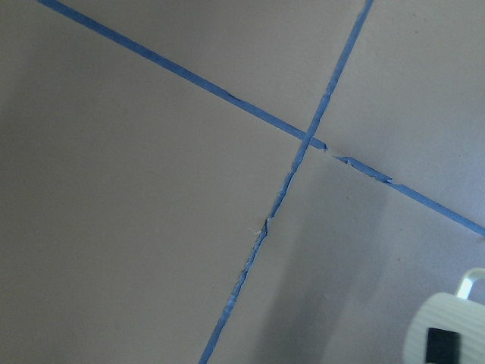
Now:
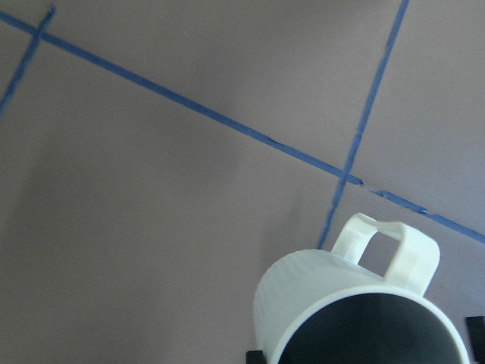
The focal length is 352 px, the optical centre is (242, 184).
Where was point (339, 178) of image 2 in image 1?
[301, 141]
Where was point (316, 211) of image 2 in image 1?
[274, 175]
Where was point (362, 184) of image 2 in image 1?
[326, 149]
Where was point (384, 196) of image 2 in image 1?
[348, 162]
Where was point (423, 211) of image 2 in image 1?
[388, 181]
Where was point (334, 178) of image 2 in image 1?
[296, 141]
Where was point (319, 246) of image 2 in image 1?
[273, 212]
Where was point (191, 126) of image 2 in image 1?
[141, 74]
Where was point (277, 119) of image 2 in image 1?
[238, 72]
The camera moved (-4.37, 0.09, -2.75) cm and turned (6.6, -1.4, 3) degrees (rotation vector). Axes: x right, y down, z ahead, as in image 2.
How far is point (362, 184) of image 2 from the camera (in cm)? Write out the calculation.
Match in image 1: (326, 149)
Lens distortion: small
Without the rotation = (326, 149) rotated by (-6.6, 1.4, -3) degrees = (334, 185)
Disparity in x = 334 - 362 = -28 px
Pixels from centre = 334 - 242 = 92 px
Depth = (focal length × move right - pixels from centre × move ahead) / disparity = (352 × (-4.37) - 92 × (-2.75)) / (-28) = (-1538.24 - (-253)) / (-28) = -1285.24 / (-28) = 45.9 cm
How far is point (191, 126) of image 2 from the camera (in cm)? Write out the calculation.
Match in image 1: (141, 74)
Lens distortion: small
Without the rotation = (141, 74) rotated by (-6.6, 1.4, -3) degrees = (149, 123)
Disparity in x = 149 - 191 = -42 px
Pixels from centre = 149 - 242 = -93 px
Depth = (focal length × move right - pixels from centre × move ahead) / disparity = (352 × (-4.37) - (-93) × (-2.75)) / (-42) = (-1538.24 - 255.75) / (-42) = -1793.99 / (-42) = 42.7 cm
